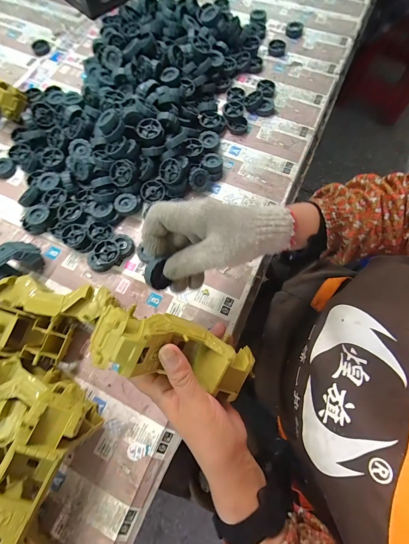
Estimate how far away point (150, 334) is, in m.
0.23
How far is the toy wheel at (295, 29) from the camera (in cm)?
53.2
